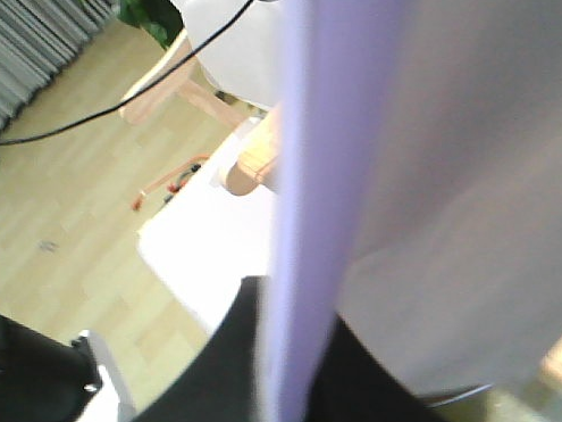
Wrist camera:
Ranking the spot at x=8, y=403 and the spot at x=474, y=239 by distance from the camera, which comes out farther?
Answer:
The spot at x=8, y=403 is the more distant one.
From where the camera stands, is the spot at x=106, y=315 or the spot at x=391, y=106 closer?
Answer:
That's the spot at x=391, y=106.
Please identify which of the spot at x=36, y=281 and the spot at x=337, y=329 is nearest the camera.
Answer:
The spot at x=337, y=329 sits closer.
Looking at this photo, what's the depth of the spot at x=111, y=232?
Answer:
Estimated at 2201 millimeters.
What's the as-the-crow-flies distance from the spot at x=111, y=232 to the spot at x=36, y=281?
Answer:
Roughly 399 millimeters in a straight line.
